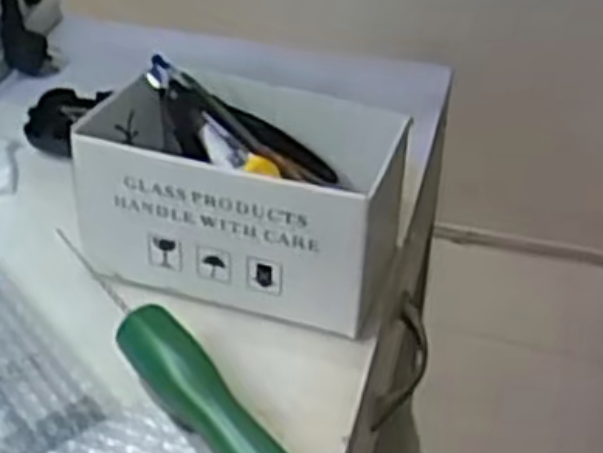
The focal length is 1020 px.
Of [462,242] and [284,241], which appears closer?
[284,241]

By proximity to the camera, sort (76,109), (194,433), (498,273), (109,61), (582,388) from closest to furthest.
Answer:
(194,433), (76,109), (109,61), (582,388), (498,273)

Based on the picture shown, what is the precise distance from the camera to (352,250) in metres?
0.546

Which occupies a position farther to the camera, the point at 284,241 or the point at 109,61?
the point at 109,61

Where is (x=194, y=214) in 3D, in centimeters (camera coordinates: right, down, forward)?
(-6.0, -0.6, 56.5)

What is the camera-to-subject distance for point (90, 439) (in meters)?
0.503

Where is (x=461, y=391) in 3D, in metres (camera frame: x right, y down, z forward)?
(0.231, 0.239, 1.497)

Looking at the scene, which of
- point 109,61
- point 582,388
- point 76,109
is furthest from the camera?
point 582,388

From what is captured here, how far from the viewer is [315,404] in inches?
21.65

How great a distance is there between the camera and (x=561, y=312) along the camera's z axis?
1.672 m

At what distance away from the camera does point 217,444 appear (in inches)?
19.49

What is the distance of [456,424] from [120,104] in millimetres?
968

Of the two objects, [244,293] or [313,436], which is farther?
[244,293]

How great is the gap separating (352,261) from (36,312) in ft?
0.610

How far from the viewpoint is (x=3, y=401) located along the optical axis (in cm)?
52.3

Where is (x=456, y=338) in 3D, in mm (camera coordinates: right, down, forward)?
(238, 173, 1585)

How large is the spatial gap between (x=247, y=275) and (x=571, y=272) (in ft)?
4.159

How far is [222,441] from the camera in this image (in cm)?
49.4

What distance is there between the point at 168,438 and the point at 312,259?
0.406 ft

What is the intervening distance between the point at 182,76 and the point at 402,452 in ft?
2.026

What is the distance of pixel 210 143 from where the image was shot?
614 mm

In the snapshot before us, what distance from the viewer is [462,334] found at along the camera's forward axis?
1.599m

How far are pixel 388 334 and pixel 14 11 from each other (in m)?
0.397
